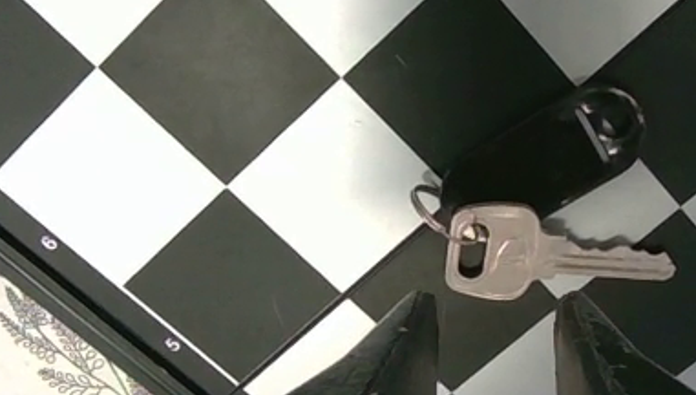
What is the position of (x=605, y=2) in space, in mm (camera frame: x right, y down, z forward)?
(53, -41, 158)

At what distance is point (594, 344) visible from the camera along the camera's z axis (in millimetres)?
106

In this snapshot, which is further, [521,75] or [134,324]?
[134,324]

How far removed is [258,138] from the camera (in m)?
0.176

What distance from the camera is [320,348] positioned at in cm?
19.2

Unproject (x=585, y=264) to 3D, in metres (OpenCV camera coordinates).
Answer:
(0.054, 0.015, 0.174)

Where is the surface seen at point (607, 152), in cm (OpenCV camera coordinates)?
(5.5, -1.0, 16.1)

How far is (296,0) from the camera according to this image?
16.6cm

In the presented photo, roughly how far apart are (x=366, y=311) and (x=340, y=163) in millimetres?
36

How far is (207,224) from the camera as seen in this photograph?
0.605 ft

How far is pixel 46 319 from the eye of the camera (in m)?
0.220

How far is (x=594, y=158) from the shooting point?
6.38 inches

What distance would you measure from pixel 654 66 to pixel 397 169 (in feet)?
0.197

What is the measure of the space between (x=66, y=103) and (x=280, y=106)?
0.044 m

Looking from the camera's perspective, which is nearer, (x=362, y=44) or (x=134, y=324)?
(x=362, y=44)

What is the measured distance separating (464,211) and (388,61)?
35mm

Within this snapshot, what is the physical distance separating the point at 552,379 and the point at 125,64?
120 mm

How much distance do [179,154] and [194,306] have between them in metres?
0.036

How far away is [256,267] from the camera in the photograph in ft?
0.612

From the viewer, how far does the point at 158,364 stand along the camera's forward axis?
197 millimetres

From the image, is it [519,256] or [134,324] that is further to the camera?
[134,324]
